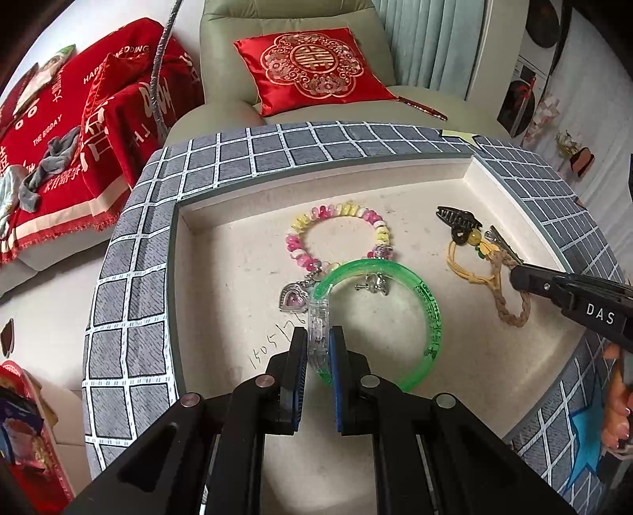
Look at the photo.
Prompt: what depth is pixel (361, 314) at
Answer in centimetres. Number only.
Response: 14.2

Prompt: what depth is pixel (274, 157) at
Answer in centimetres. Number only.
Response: 23.7

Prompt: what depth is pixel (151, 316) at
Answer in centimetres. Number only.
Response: 14.0

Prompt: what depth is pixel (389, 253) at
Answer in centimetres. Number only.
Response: 16.3

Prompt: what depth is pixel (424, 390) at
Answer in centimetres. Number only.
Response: 11.7

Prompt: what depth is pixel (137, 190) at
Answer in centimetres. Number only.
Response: 20.8

